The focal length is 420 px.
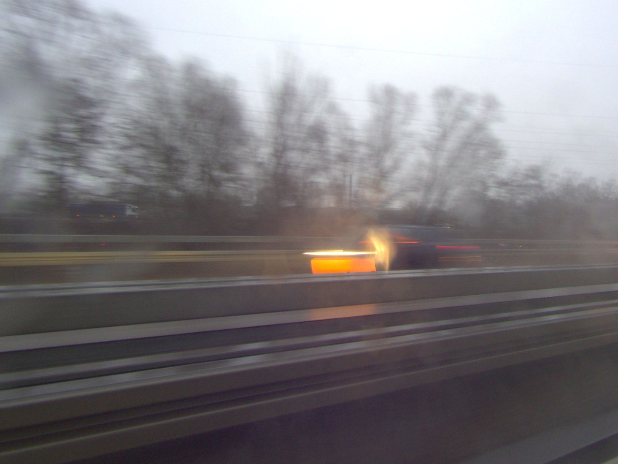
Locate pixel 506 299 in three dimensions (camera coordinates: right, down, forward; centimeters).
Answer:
(196, 64, 400)

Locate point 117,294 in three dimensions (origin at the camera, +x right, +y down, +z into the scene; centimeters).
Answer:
(-503, 159, 1144)

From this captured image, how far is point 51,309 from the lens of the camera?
10.7 metres

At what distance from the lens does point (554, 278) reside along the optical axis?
3921 mm

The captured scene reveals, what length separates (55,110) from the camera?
80.0 ft

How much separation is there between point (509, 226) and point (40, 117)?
90.5ft

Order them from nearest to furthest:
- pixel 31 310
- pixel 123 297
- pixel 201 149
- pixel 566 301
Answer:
pixel 566 301 < pixel 31 310 < pixel 123 297 < pixel 201 149

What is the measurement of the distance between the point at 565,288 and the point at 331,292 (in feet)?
10.5

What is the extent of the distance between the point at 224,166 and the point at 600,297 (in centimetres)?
1632

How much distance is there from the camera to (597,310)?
13.8 ft

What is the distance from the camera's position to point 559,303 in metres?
4.73

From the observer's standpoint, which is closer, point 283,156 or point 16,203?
point 16,203

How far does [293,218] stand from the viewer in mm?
18144

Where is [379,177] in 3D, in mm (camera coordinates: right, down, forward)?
(5302, -3898, 30608)

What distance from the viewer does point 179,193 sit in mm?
18830

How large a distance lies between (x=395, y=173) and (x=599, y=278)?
84.4 ft

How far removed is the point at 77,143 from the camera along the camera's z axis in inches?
941

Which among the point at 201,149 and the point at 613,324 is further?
the point at 201,149

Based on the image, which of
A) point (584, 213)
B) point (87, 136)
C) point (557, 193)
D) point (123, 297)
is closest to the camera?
point (123, 297)

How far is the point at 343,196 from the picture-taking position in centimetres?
3276

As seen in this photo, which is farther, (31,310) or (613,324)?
(31,310)

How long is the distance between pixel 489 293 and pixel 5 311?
10.9 metres

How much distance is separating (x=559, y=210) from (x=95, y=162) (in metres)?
29.0
